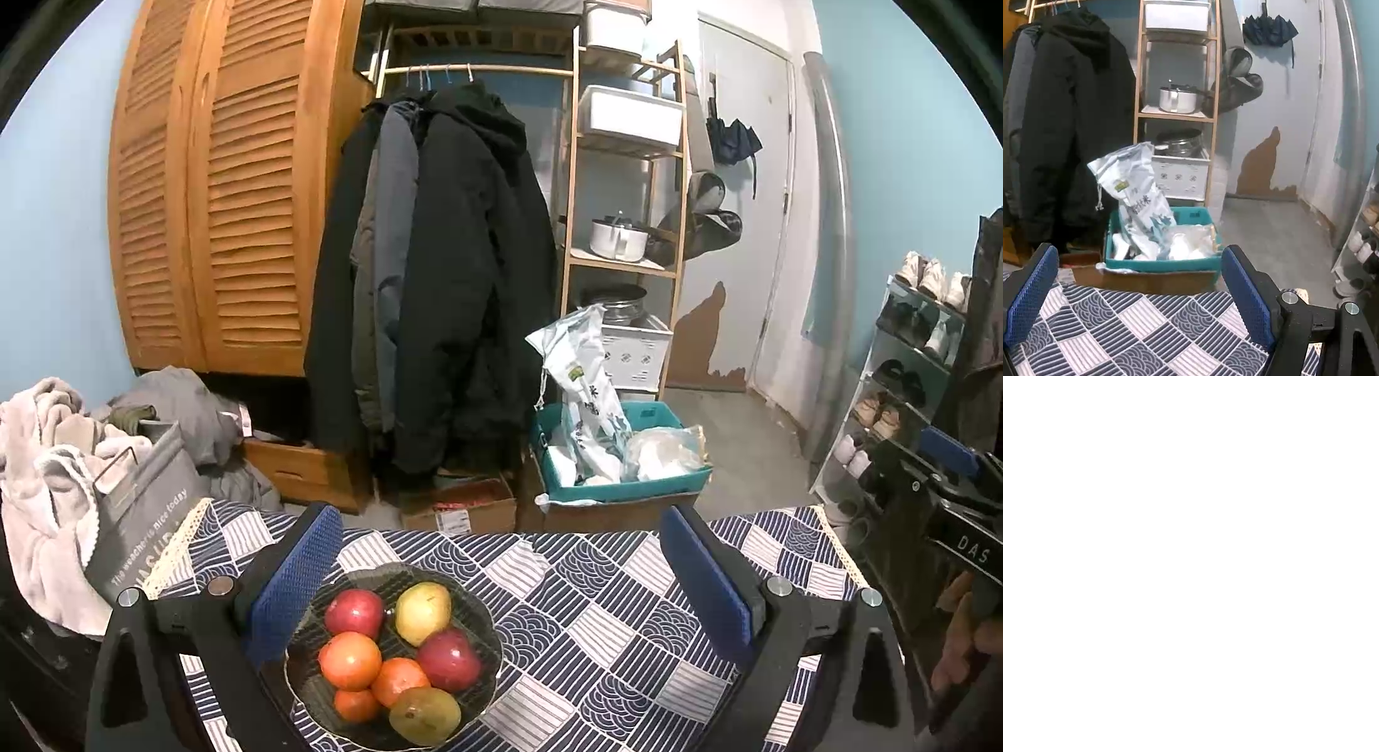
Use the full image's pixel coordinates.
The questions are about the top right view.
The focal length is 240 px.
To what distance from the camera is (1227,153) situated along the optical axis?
1238 mm

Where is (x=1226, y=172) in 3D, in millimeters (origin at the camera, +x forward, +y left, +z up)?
(1281, -190, 81)

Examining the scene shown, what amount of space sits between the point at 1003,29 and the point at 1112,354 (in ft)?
3.38

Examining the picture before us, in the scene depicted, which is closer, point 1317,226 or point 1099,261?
point 1099,261

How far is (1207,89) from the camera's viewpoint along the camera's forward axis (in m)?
1.04

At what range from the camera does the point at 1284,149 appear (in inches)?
69.05

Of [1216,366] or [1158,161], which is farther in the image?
[1158,161]

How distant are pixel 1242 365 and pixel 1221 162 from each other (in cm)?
99.5

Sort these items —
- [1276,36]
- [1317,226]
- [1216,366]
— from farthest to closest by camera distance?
[1317,226], [1276,36], [1216,366]

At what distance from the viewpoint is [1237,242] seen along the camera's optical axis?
4.512ft

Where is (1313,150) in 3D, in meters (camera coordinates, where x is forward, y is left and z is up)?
(1.746, -0.994, 0.288)

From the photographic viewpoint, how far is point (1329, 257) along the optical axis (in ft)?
4.24

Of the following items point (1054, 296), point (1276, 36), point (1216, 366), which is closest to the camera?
point (1216, 366)

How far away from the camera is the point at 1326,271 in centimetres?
117.6

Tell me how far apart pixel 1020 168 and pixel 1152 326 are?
1.828 feet

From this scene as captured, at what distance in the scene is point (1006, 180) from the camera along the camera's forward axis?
60.5 centimetres

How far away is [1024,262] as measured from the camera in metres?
0.87

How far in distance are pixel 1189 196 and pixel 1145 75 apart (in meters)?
0.59

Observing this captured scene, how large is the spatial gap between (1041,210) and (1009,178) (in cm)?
14.9

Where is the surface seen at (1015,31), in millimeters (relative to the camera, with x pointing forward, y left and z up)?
(540, 573, 558)

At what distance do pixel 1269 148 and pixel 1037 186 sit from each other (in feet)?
5.15

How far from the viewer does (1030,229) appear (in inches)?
24.97

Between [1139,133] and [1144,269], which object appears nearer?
[1144,269]
